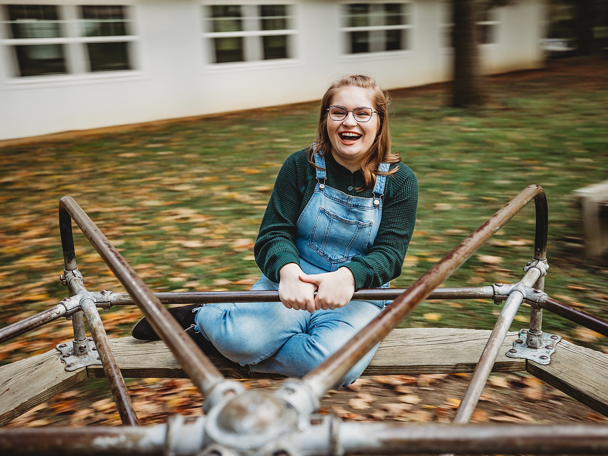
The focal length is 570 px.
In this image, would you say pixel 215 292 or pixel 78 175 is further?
pixel 78 175

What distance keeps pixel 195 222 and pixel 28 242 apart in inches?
54.0

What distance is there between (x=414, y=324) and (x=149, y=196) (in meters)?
3.57

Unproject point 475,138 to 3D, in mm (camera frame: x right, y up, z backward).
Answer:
(2283, 1188, -7524)

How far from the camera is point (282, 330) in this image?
214 centimetres

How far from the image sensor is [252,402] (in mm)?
935

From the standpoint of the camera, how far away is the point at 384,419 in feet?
8.31

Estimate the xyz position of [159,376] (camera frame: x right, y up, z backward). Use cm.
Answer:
(-56, -58, -223)

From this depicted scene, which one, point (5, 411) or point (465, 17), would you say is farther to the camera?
point (465, 17)

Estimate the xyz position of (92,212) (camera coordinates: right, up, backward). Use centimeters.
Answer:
(-200, 15, -547)

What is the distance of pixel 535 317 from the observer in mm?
2236

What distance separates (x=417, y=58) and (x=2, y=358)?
12.4 meters

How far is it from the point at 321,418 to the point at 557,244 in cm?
369

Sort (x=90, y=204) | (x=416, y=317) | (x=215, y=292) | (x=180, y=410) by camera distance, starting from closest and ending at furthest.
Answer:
(x=215, y=292) → (x=180, y=410) → (x=416, y=317) → (x=90, y=204)

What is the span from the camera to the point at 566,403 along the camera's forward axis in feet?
8.57

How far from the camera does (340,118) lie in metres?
2.24

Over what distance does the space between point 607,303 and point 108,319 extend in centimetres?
300

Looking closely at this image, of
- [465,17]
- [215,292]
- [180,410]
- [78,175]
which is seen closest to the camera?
[215,292]

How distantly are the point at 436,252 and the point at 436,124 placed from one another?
191 inches

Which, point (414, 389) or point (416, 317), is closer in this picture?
point (414, 389)

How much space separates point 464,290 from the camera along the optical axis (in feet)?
6.96

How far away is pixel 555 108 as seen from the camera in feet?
30.1
